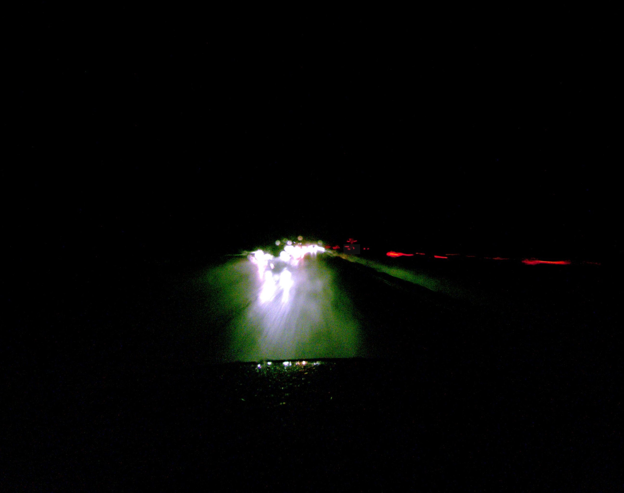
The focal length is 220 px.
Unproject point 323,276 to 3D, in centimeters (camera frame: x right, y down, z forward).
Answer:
(57, 155, 1209)

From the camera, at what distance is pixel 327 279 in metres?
11.1

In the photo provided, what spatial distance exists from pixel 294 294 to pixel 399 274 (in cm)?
398

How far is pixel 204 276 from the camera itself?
13.8 meters

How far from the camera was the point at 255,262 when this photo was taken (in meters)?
24.3

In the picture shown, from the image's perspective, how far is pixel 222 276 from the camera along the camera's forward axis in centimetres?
1346

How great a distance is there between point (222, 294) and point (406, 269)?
6.82 m

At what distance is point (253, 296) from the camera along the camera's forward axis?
776cm

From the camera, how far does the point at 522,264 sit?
16067 millimetres

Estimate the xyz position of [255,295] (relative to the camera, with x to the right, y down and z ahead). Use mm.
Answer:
(-2084, 1666, 7910)

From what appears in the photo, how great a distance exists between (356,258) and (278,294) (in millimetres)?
9570

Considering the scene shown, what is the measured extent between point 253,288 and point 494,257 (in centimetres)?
2033

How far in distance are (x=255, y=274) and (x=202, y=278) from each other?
3.06m

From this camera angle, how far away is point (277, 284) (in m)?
9.88

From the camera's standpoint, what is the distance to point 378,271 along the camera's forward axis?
412 inches

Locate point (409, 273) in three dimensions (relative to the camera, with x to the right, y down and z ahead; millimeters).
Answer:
(3532, 914, 8058)

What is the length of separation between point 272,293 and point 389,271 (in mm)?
4860

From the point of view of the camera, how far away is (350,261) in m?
18.6
